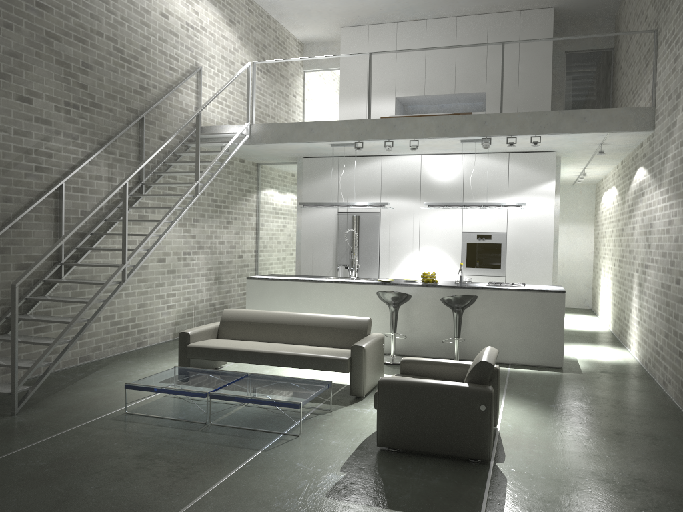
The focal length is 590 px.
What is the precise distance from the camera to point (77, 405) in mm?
5407

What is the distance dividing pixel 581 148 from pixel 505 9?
12.9 ft

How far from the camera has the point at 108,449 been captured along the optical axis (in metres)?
4.32

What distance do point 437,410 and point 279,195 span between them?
301 inches

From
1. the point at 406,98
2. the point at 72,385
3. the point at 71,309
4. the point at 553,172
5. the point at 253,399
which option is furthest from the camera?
the point at 406,98

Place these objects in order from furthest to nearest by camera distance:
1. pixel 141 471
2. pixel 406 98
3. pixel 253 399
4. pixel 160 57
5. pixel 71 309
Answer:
pixel 406 98 > pixel 160 57 > pixel 71 309 > pixel 253 399 > pixel 141 471

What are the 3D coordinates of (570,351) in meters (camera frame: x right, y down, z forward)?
(3.33, 1.39, 8.59)

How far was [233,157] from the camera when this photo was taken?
1049cm

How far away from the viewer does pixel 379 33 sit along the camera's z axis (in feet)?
39.8

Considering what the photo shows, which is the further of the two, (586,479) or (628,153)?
(628,153)

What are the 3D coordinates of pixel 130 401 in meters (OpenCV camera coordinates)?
(-1.98, 1.37, 5.55)

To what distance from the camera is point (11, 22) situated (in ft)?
19.7

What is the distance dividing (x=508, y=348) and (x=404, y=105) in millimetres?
6904

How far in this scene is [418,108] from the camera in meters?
12.7

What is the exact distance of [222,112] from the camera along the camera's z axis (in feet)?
33.1

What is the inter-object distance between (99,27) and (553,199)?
680 centimetres

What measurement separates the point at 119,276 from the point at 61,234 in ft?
3.87

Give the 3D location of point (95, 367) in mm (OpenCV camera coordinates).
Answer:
(-2889, 1310, 6934)

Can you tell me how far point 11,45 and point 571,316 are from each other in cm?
1128

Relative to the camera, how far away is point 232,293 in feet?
34.8

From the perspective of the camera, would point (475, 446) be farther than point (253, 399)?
No

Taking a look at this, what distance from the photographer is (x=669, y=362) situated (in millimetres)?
6241

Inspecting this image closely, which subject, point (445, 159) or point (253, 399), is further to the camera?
point (445, 159)
